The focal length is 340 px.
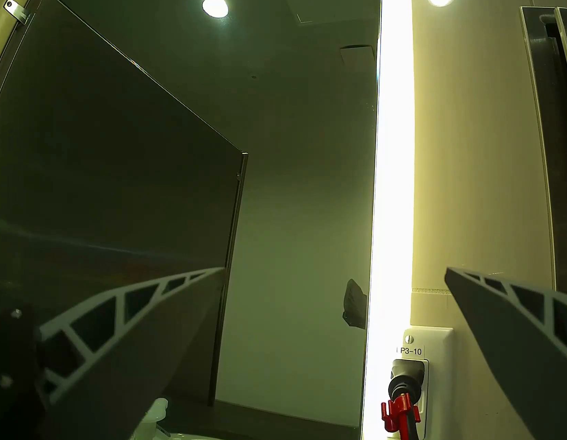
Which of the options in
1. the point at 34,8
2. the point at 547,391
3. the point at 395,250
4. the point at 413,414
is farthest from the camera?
the point at 34,8

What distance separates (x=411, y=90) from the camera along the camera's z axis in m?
0.316

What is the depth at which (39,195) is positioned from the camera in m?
0.576

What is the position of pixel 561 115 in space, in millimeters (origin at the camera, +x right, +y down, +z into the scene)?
(259, -95, 254)

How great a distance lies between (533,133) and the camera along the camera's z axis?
26.6 centimetres

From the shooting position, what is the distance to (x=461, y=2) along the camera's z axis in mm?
312

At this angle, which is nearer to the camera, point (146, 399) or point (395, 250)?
point (146, 399)

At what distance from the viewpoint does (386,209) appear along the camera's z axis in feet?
0.969

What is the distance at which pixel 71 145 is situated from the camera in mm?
634

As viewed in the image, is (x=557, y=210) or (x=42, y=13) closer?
(x=557, y=210)

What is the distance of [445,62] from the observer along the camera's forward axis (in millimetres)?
308

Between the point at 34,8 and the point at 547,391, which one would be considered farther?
the point at 34,8

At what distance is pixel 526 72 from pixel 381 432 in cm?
36.4

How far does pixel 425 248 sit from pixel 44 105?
686 mm

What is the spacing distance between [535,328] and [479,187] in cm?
24.9

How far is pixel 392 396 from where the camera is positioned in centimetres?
22.2

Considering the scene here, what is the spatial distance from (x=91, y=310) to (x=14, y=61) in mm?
696

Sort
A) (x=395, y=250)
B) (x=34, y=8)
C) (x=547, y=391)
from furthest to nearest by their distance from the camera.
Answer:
(x=34, y=8)
(x=395, y=250)
(x=547, y=391)

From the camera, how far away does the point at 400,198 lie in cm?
29.8

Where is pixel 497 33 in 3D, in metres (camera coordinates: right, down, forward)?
(0.225, -0.197, 0.293)

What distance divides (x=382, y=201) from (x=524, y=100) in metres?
0.174

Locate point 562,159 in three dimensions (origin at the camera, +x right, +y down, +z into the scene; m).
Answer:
(0.250, -0.051, 0.250)

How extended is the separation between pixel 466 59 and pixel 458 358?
0.950 feet
